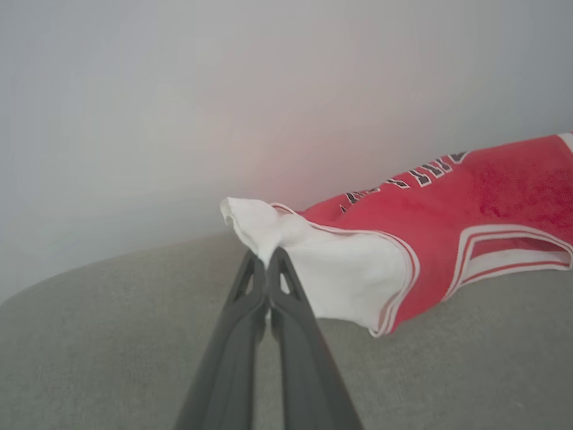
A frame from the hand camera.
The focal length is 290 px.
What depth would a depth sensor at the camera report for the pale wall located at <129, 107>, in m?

Looks like 0.312 m.

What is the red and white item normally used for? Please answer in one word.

Wearing

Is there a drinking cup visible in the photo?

No, there is no drinking cup visible in the photo.

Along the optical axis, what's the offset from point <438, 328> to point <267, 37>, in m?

The gap is 0.065 m.

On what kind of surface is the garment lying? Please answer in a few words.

A plain grey surface

